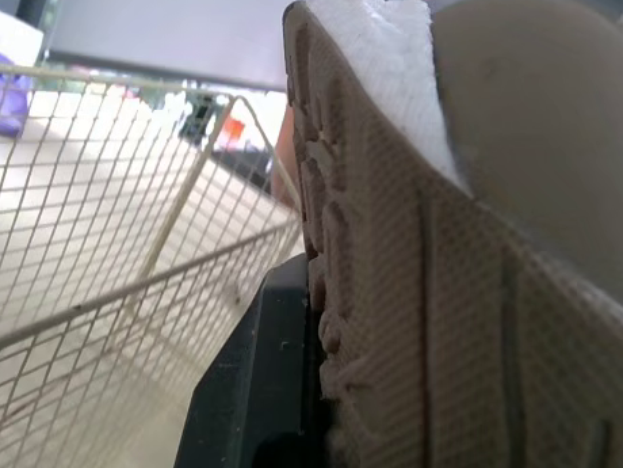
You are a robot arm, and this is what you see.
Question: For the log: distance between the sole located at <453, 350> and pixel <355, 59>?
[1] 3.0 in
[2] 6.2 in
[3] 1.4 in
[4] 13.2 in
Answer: [3]

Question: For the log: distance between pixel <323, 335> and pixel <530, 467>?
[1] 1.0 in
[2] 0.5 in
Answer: [1]

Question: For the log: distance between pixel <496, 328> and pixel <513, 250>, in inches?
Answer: 0.3 in

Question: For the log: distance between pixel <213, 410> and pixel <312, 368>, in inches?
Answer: 0.5 in

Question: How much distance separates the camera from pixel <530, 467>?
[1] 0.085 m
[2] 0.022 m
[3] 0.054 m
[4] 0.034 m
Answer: [3]

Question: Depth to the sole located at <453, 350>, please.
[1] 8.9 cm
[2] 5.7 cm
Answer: [2]

